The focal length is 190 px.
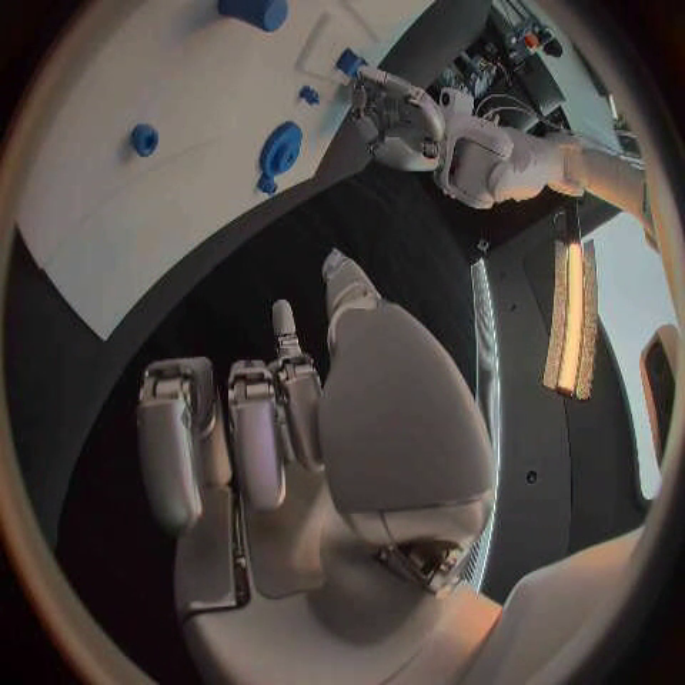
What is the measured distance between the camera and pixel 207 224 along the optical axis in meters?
0.167

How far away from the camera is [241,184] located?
173mm

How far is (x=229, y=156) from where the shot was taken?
12.7 cm

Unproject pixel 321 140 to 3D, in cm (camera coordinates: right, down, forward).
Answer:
(-2.5, -25.5, 23.7)

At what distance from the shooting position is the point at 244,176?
0.166 meters

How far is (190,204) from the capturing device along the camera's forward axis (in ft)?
0.416

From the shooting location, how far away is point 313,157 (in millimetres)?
262

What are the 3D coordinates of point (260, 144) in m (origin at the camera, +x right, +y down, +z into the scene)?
(-0.080, -0.164, 0.149)

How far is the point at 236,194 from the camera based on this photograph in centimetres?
17.7

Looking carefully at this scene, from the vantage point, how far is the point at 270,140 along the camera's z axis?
153 mm

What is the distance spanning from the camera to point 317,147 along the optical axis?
0.247 m
